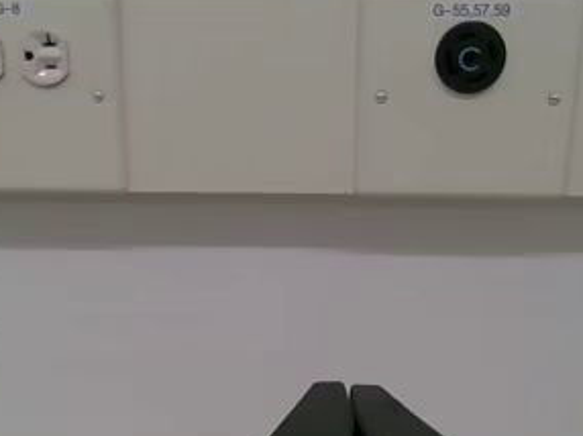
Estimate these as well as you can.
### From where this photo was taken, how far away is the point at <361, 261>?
~520 mm.

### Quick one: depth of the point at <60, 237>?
~523 mm.

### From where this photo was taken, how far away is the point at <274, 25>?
~452 mm.

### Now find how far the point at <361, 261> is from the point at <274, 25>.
~162 mm.

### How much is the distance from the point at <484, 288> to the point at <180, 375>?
~214 mm.

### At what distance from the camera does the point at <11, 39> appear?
~459 mm.

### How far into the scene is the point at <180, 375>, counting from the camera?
~544 mm.

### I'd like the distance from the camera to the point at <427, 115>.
~461 mm.

